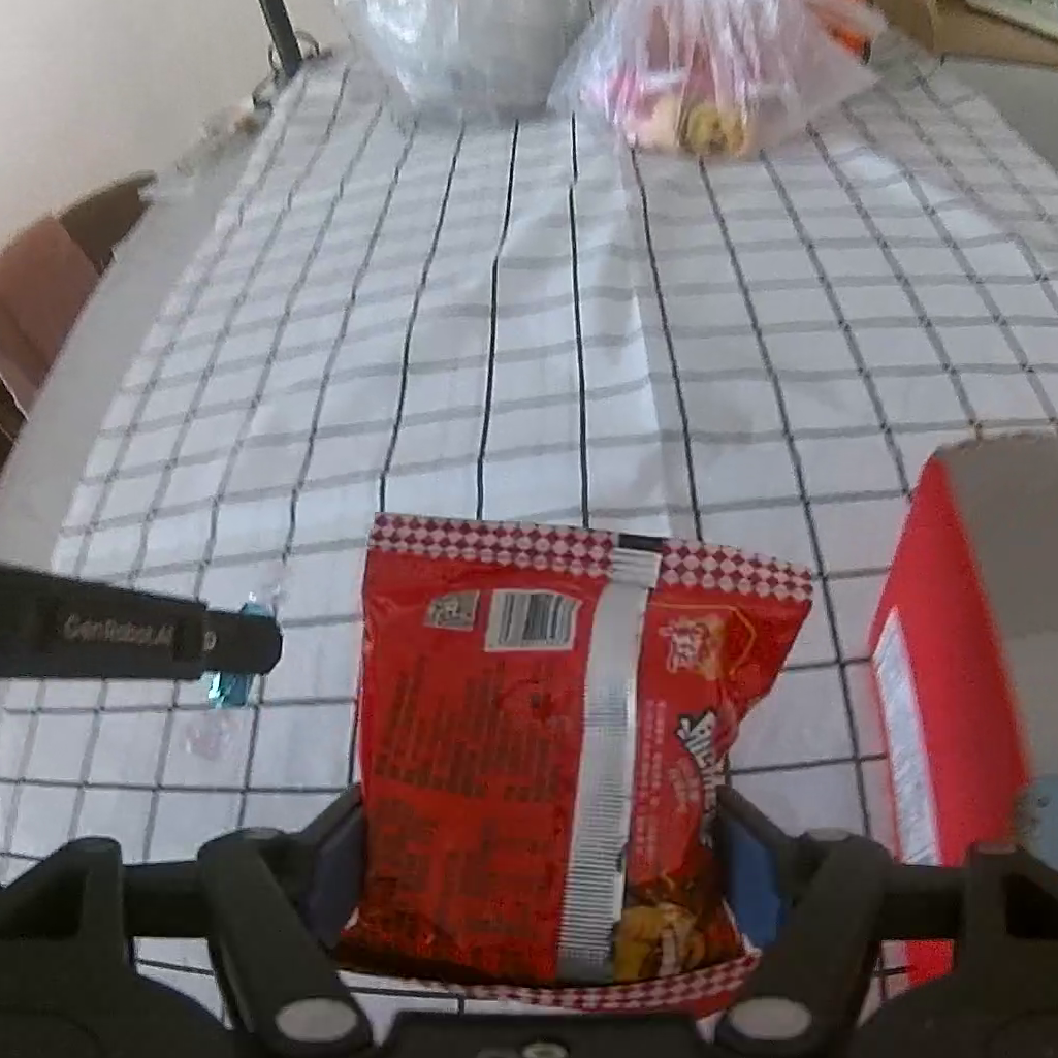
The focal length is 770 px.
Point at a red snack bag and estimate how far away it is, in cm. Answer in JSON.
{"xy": [560, 688], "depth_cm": 13.3}
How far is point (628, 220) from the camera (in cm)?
42.4
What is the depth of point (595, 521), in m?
0.322
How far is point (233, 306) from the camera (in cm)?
47.0
